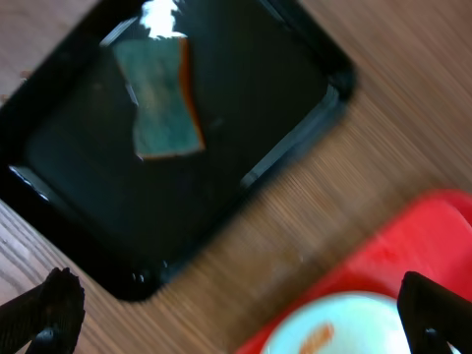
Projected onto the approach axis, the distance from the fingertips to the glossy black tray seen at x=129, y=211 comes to 18 centimeters.
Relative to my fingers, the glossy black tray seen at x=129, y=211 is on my left.
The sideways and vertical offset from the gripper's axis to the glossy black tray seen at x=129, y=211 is 10 centimeters left and 8 centimeters down.
